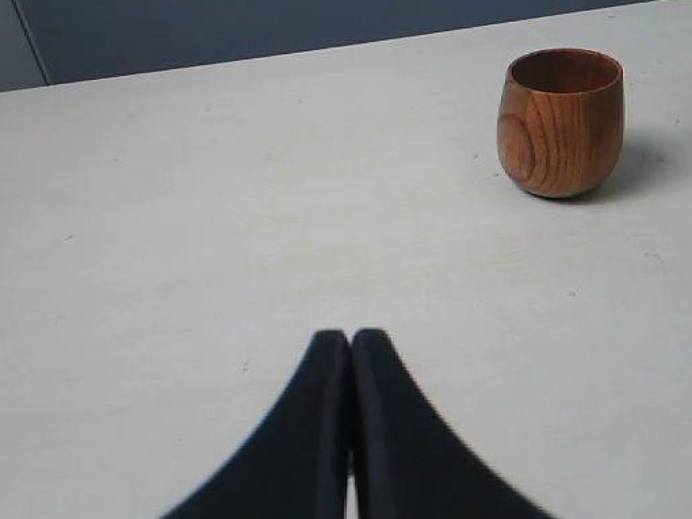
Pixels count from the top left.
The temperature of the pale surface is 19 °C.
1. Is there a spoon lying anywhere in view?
No
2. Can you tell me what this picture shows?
A rounded wooden cup stands toward the far right of a pale, lightly speckled surface, with dark gripper fingers reaching in from the bottom edge.
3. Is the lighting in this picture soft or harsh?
Soft and even
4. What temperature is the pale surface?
19 °C
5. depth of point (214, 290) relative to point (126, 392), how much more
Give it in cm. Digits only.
5.6
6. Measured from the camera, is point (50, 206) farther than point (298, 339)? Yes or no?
Yes.
